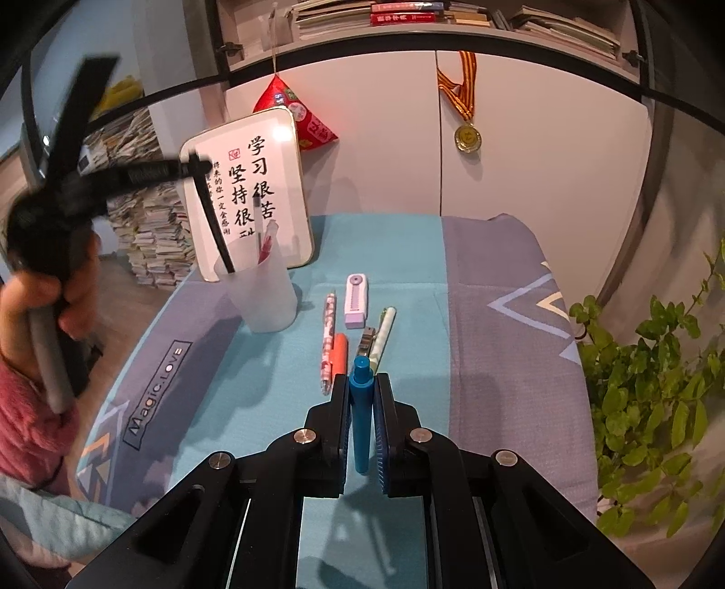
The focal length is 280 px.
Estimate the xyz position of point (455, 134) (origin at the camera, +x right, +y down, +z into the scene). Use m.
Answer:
(0.201, -0.368, 0.480)

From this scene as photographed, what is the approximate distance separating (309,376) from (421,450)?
21.2 centimetres

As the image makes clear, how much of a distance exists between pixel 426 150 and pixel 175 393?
2.078 feet

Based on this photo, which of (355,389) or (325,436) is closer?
(325,436)

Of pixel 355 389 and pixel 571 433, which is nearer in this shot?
pixel 355 389

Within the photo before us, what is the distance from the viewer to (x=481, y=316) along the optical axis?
29.4 centimetres

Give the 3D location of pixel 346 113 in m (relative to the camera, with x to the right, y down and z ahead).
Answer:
(-0.030, -0.432, 0.504)

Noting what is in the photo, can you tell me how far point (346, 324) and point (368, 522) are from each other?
0.657ft

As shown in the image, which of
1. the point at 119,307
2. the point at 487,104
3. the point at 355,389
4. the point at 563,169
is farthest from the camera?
the point at 119,307

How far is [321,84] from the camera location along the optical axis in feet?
1.51

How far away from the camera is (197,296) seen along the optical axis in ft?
1.26

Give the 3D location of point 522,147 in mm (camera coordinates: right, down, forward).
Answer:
(349, -348, 452)

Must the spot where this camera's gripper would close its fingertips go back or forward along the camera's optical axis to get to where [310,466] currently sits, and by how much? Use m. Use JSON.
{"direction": "back", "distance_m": 0.058}

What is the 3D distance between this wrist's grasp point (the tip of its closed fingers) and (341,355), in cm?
14.5

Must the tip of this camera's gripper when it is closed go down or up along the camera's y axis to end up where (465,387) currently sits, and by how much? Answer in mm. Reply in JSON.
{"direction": "down", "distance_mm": 36}

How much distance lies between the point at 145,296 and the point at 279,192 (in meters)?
1.54

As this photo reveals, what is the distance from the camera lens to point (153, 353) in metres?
0.31

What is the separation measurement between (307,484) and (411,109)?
0.63 metres

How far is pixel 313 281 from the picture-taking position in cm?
37.2

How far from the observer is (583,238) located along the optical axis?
54.0 centimetres

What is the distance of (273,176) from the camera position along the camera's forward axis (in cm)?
34.6

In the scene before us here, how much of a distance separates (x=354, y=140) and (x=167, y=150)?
0.56m

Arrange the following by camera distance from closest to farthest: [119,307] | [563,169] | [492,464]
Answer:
[492,464] < [563,169] < [119,307]

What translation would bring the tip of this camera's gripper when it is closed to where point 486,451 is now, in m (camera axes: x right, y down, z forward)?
(0.105, 0.082, 0.066)

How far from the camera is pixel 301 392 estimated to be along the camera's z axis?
0.849ft

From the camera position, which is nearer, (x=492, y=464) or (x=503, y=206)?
(x=492, y=464)

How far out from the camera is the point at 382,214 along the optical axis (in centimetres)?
48.0
